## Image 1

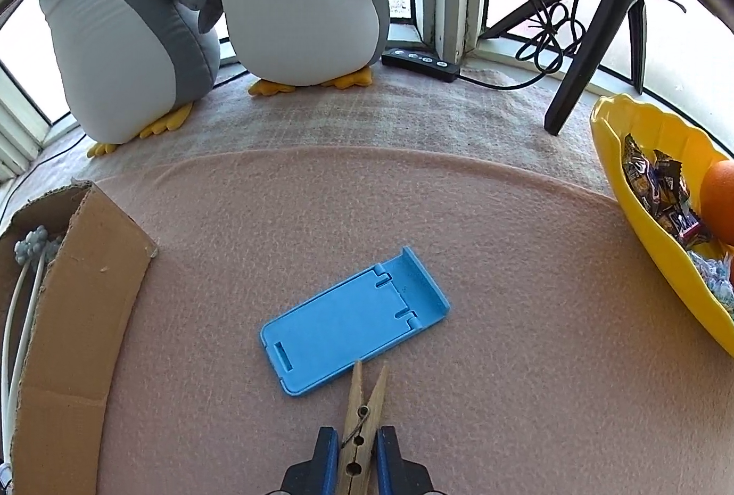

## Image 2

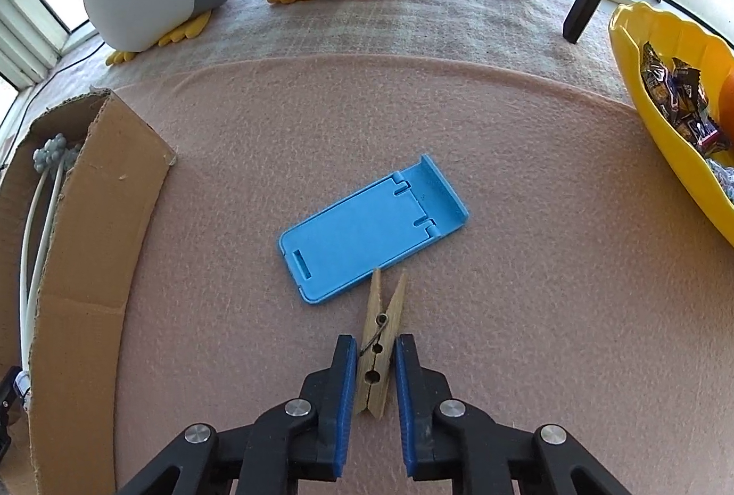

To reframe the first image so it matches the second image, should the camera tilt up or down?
down
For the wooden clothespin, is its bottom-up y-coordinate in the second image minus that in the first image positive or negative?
positive
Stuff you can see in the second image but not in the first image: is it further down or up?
down
